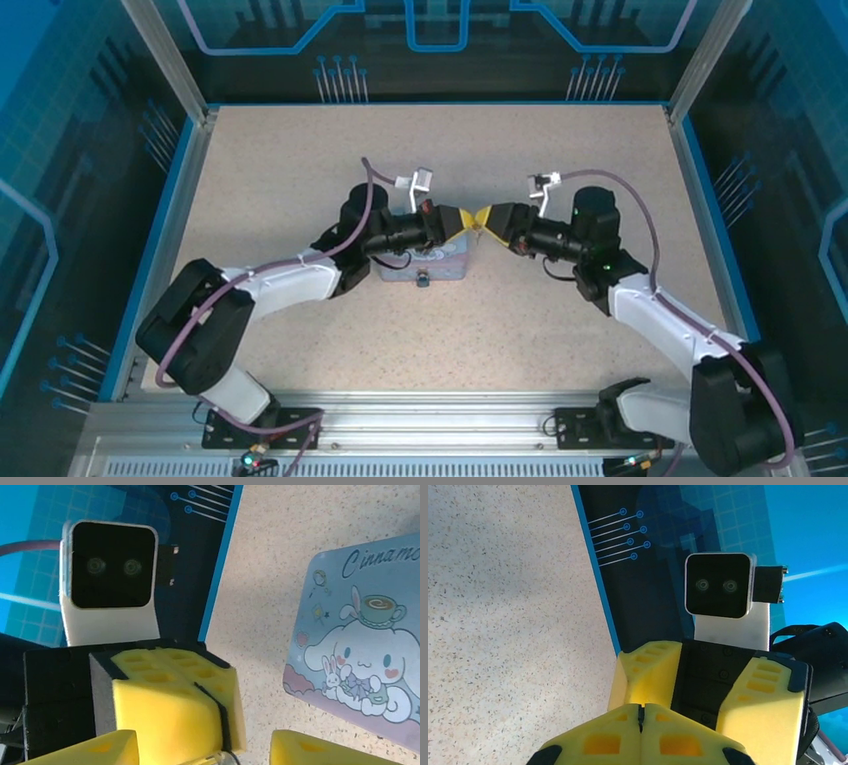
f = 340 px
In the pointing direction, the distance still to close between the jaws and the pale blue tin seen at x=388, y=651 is 11 centimeters.
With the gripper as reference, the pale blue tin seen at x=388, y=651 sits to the right.
